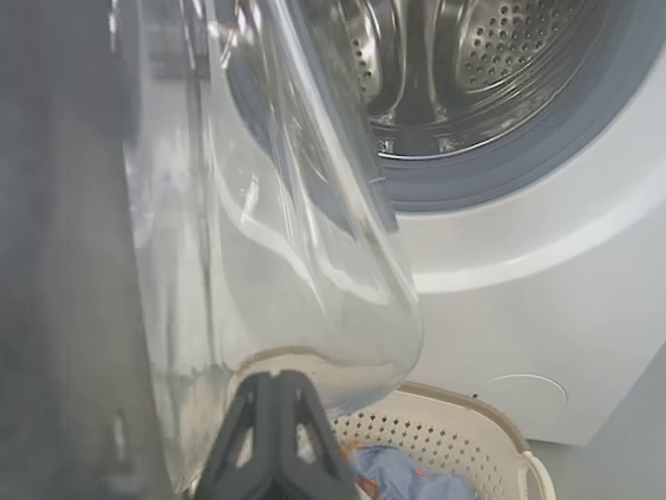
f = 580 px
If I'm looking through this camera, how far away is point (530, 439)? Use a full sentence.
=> In this image, the depth of point (530, 439) is roughly 66.8 cm.
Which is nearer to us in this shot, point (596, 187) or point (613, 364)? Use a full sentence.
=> In the depth comparison of point (596, 187) and point (613, 364), the closer one is point (596, 187).
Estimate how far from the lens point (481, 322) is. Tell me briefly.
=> The z-distance from the camera to point (481, 322) is 55.6 cm.
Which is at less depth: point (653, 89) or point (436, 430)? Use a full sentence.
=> The nearer to the camera, of point (653, 89) and point (436, 430), is point (653, 89).
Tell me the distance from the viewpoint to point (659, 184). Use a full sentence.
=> The distance between the camera and point (659, 184) comes out to 45.9 cm.
